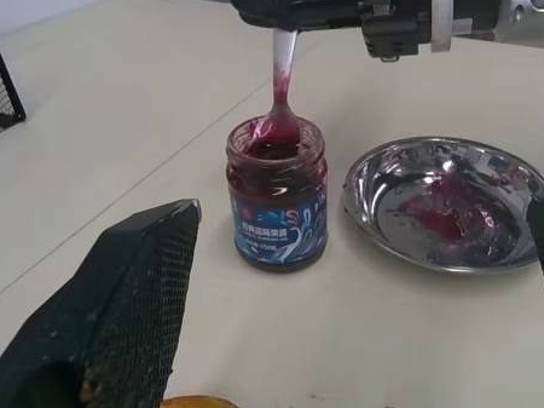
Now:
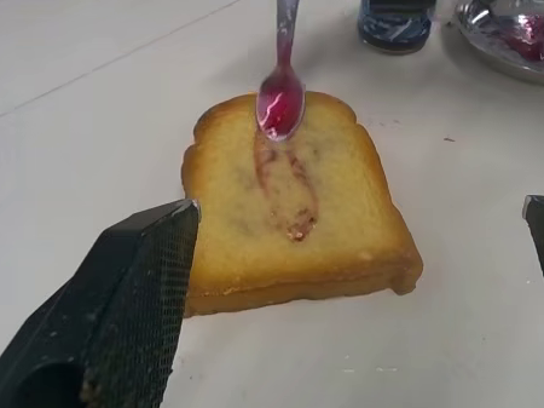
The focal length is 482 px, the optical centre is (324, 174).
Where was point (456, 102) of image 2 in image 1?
[382, 334]
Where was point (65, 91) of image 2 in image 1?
out of view
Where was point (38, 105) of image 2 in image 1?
out of view
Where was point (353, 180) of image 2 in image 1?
out of view
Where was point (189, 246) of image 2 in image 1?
on the gripper
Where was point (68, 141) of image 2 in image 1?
out of view
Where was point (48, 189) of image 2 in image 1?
out of view
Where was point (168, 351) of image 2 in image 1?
on the gripper
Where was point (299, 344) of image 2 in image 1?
out of view
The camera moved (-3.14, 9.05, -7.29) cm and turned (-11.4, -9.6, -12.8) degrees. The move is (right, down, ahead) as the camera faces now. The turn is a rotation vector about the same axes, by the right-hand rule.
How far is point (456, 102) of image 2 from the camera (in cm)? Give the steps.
Match in image 1: (382, 334)
Lens distortion: small
Corrected for the turn = (382, 334) rotated by (11.4, 9.6, 12.8) degrees = (435, 254)
Disparity in y = 254 - 102 = 152 px
Pixels from centre = 254 - 174 = 80 px
Depth = (focal length × move down - pixels from centre × move ahead) / disparity = (482 × 9.05 - 80 × (-7.29)) / 152 = (4362.1 - (-583.2)) / 152 = 4945.3 / 152 = 32.5 cm
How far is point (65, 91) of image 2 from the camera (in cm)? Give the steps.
Match in image 1: out of view, so can't triangulate
Depth ≈ 31.1 cm
